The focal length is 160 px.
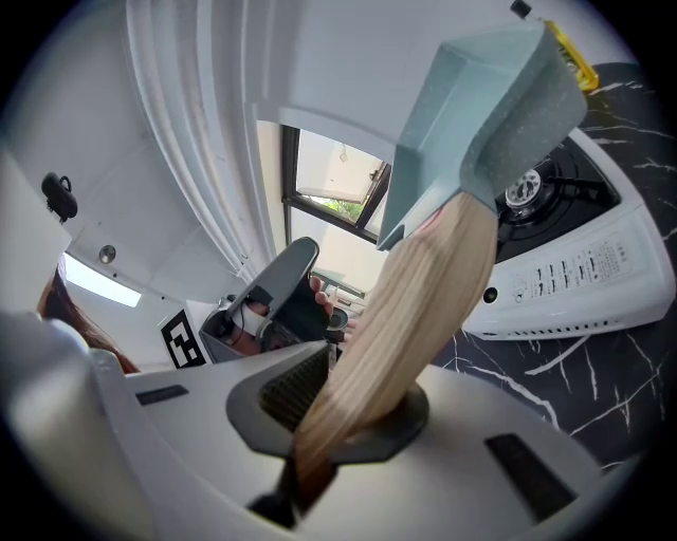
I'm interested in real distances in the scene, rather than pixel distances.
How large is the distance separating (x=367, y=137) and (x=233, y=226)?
1.395 m

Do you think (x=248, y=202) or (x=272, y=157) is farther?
(x=248, y=202)

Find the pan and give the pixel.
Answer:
(476,117)

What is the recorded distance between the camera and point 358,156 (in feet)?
3.909

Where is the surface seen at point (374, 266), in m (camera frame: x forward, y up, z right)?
(2.368, 0.018, 0.568)

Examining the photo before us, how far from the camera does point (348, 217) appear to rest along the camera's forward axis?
5.600 ft

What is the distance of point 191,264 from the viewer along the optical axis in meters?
2.257

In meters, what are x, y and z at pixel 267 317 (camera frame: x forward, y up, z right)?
(0.132, -0.044, -0.062)

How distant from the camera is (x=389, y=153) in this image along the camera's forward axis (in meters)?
0.715

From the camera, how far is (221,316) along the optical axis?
127mm

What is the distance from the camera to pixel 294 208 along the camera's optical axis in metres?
1.858

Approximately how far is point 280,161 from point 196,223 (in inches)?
75.22

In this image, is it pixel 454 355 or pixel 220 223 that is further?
pixel 220 223

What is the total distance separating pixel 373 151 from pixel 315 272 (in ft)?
9.032

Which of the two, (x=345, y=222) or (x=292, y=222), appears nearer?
(x=345, y=222)

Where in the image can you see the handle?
(413, 308)

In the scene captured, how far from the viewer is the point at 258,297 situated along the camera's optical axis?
13.0 cm

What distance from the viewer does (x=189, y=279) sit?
2.343m

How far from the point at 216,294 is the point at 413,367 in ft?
15.036
